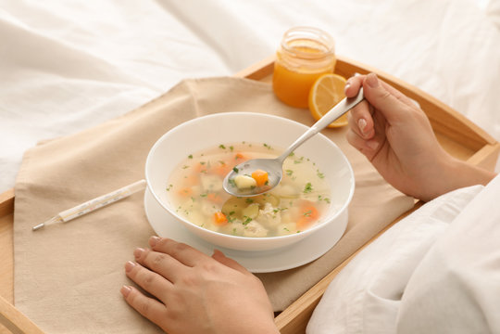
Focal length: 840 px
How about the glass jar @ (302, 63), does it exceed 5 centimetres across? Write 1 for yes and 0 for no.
1

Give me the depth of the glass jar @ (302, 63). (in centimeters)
91.1

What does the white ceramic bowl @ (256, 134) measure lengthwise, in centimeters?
19.7

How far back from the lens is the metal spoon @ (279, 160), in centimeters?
79.5

